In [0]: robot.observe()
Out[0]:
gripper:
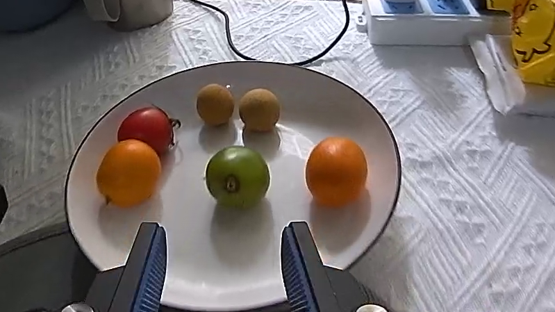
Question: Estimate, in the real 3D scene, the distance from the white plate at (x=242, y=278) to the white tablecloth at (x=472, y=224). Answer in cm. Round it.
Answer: approximately 13 cm

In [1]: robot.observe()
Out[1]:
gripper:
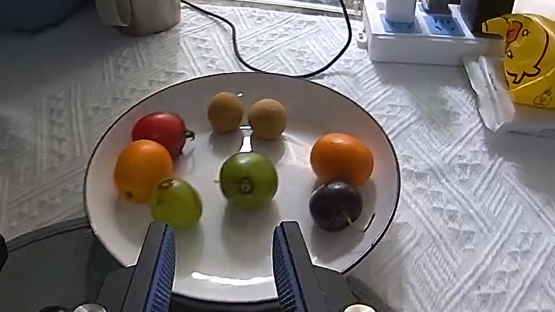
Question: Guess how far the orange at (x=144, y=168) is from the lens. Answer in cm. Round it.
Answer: approximately 24 cm

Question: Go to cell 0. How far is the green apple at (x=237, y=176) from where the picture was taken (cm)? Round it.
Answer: approximately 21 cm

